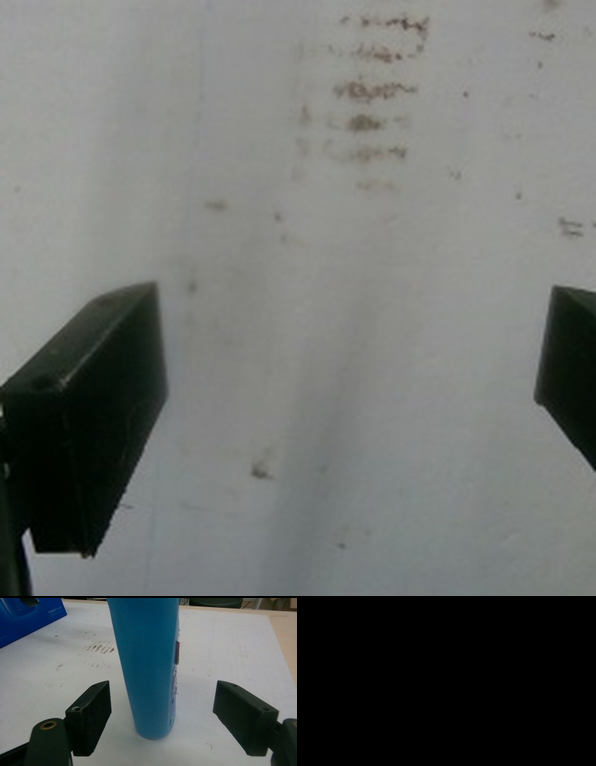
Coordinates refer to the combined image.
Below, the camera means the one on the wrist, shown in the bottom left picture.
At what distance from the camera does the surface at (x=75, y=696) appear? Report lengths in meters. Along the camera's viewing axis, the surface at (x=75, y=696) is 0.228 m out.
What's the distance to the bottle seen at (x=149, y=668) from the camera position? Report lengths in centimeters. Along the camera's viewing axis, the bottle seen at (x=149, y=668) is 10.2 cm out.
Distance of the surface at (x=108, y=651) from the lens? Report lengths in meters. The surface at (x=108, y=651) lies at roughly 0.313 m from the camera.
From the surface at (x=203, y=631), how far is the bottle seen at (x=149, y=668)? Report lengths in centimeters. The actual distance between the surface at (x=203, y=631) and the bottle seen at (x=149, y=668) is close to 29.9 cm.
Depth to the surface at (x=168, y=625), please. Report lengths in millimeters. From the viewpoint of this photo, the surface at (x=168, y=625) is 87 mm away.
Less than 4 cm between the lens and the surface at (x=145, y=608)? no
